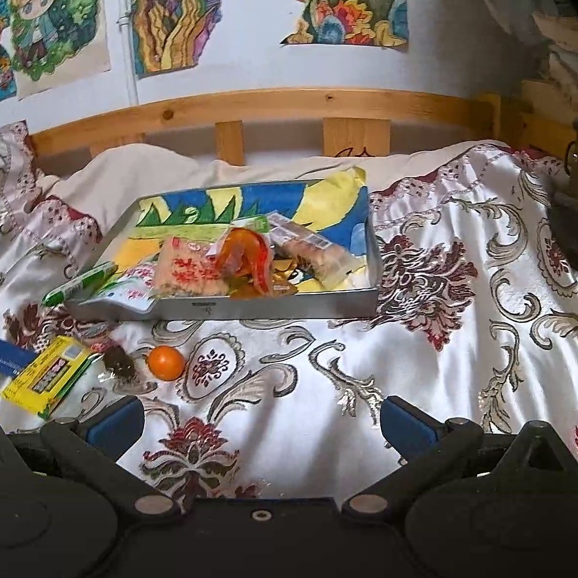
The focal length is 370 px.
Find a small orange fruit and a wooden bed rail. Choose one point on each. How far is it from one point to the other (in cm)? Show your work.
Small orange fruit: at (166, 363), depth ≈ 31.5 cm
Wooden bed rail: at (357, 118), depth ≈ 55.2 cm
Difference across the image ≈ 45.2 cm
Depth difference = 55.2 − 31.5 = 23.7 cm
Total distance = √(difference across the image² + depth difference²) = √(45.2² + 23.7²) = 51.0 cm
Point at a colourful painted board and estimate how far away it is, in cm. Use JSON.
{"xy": [177, 11], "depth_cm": 50.6}
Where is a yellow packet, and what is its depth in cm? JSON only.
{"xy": [50, 376], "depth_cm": 30.3}
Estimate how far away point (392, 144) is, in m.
0.580
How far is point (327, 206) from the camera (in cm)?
49.8
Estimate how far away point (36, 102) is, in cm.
61.1
